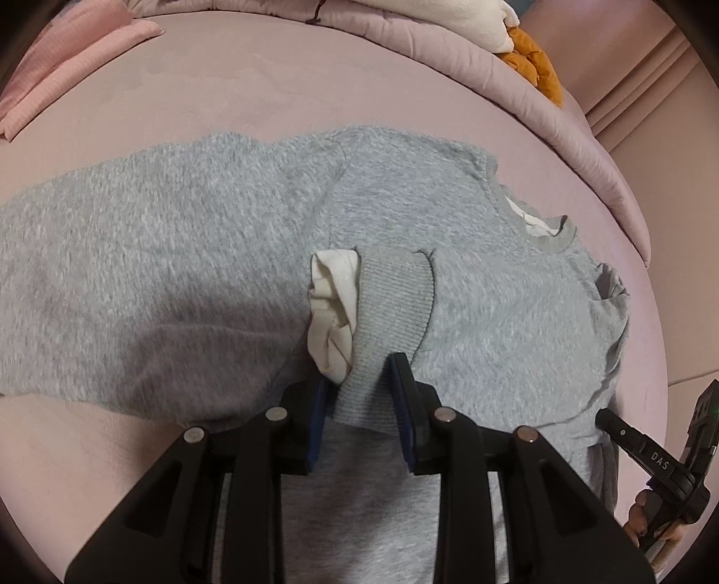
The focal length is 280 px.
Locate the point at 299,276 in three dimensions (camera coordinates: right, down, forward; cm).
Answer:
(-2.7, -0.8, 11.9)

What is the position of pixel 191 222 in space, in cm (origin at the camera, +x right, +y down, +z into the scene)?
(-7.9, -3.3, 11.0)

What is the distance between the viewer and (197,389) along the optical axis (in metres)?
0.089

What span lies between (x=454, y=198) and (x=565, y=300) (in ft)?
0.457

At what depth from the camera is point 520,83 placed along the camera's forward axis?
12.60 inches

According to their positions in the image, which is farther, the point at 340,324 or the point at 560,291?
the point at 560,291

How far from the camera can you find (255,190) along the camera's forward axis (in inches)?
4.89

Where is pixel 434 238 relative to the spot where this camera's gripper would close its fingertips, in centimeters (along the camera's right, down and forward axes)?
(4.5, -6.8, 2.9)

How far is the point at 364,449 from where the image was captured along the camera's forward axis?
102 mm

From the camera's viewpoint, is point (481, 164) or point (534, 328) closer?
point (534, 328)

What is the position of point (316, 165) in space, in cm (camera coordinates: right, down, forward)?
(-2.5, -7.3, 14.3)

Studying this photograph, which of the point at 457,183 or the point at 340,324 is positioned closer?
the point at 340,324

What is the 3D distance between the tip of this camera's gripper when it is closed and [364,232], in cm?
6.7

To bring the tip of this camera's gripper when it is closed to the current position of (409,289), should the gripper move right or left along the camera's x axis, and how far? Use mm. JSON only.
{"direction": "right", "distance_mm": 22}

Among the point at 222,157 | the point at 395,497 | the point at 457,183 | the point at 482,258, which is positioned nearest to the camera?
the point at 395,497

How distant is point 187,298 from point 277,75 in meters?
0.216

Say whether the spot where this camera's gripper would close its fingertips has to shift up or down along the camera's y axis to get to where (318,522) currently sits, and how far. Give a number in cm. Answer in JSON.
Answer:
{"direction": "down", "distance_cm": 5.7}

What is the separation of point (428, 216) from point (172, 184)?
15.1cm

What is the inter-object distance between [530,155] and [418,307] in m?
0.372

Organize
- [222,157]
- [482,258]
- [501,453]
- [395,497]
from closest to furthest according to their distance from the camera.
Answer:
1. [501,453]
2. [395,497]
3. [222,157]
4. [482,258]

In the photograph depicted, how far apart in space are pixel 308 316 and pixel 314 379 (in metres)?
0.028

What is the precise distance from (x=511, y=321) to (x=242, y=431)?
15.7 centimetres

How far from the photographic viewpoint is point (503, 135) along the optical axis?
30.1 centimetres

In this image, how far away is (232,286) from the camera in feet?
0.352

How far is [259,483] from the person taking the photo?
49mm

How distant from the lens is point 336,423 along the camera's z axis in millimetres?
103

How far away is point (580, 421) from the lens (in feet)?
0.502
